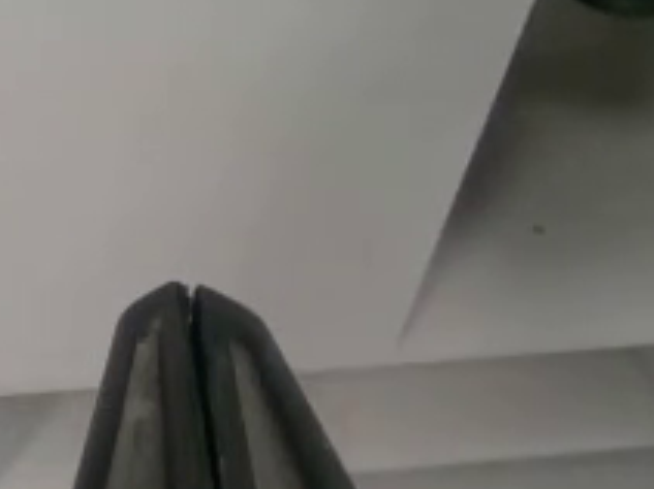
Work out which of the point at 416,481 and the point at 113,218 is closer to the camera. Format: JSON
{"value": "point at 113,218"}

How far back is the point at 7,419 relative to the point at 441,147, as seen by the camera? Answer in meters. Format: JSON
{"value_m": 0.125}

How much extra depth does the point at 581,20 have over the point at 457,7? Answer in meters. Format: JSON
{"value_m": 0.334}

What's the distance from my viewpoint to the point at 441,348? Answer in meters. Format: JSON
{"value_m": 0.570}

